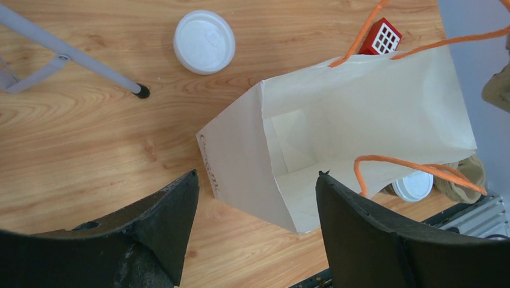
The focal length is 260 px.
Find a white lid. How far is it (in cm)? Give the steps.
Pixel: (204, 41)
Opposite edges: (174, 42), (234, 42)
Apparent span = 234 - 174 = 60 px
True span ≈ 9.4 cm
Depth = focal length × true span / apparent span = 260 × 9.4 / 60 = 40.7 cm
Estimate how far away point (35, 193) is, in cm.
33.7
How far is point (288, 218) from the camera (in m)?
0.181
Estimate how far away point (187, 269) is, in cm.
39.7
